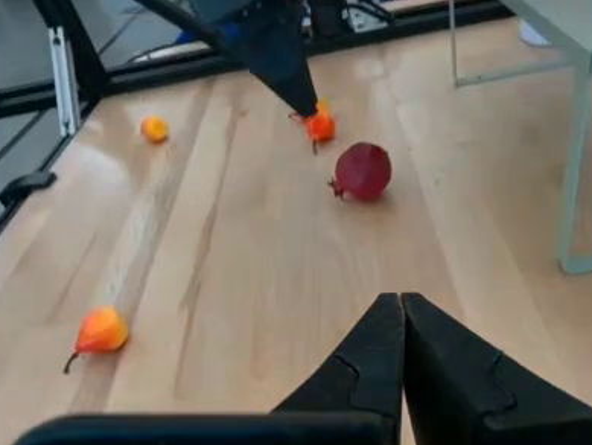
Of the two, the surface at (404, 198) and the surface at (432, 366), the one nearest the camera is the surface at (432, 366).
The z-distance from the camera to the surface at (463, 43) is 25.6 inches.
The surface at (178, 70) lies at roughly 29.9 inches from the camera.
From where the picture was taken, the surface at (513, 288) is about 12.4 inches away.
Along the camera's viewing axis, the surface at (521, 58) is 22.6 inches out.
From the lens, the surface at (69, 20) is about 28.1 inches away.
